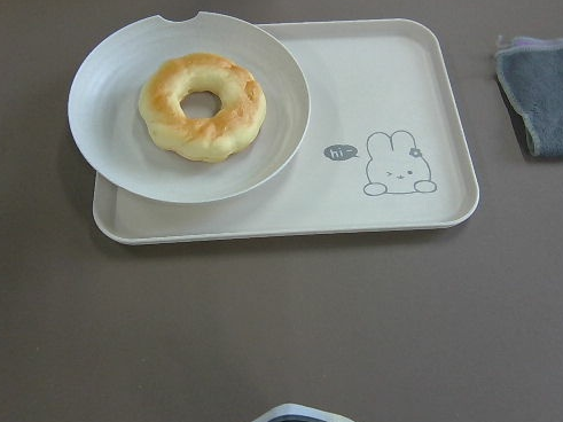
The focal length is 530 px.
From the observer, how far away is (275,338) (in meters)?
0.383

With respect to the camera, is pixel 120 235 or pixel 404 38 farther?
pixel 404 38

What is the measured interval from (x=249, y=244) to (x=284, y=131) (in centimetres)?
10.8

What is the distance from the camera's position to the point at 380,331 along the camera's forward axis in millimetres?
387

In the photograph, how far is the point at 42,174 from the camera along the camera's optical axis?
0.442 metres

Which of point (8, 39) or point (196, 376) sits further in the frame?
point (8, 39)

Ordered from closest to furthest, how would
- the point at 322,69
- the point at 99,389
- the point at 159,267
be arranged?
1. the point at 99,389
2. the point at 159,267
3. the point at 322,69

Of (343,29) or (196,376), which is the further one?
(343,29)

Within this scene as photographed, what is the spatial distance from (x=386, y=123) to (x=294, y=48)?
0.388 ft

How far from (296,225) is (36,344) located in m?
0.211

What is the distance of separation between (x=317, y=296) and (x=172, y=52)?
10.31 inches

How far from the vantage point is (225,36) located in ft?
1.613

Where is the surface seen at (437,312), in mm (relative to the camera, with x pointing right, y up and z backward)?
(114, -75, -395)

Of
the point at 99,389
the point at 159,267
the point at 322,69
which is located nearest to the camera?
the point at 99,389

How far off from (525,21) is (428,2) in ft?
0.315

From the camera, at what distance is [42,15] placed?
528mm

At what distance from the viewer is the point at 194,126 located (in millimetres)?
423

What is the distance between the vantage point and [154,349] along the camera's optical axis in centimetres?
37.8

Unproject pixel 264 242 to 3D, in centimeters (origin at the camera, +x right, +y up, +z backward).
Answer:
(-1.4, -2.5, -41.8)

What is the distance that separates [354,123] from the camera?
0.471 meters

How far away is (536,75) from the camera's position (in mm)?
489

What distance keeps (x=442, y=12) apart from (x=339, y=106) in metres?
0.160

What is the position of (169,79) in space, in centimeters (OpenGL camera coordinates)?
(-9.3, 10.9, -44.2)
